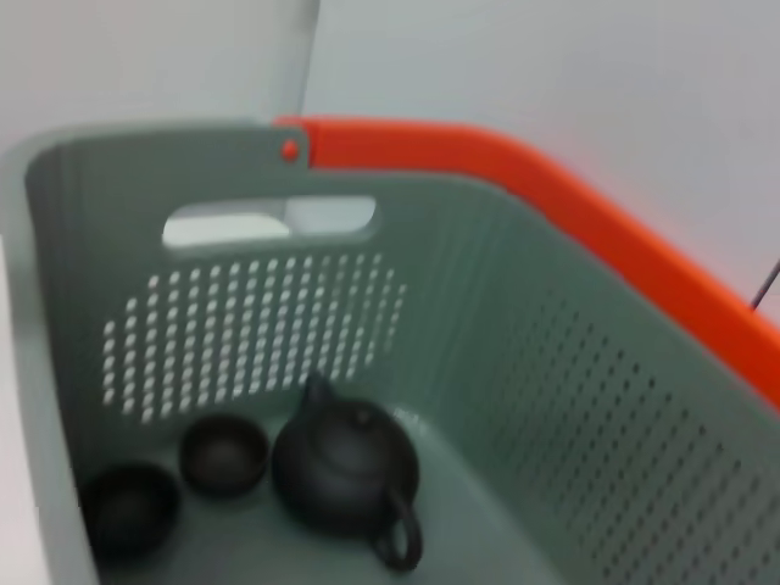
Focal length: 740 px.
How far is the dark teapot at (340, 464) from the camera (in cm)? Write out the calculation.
True size ≈ 8.2 cm
Edges: (280, 432), (411, 501)
Size in pixels = √((411 - 280)² + (501 - 432)²) = 148 px
Distance = focal length × true size / size in pixels = 740 × 8.2 / 148 = 41.0 cm
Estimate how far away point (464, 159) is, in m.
0.407
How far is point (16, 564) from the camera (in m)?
0.345
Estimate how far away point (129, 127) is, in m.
0.308
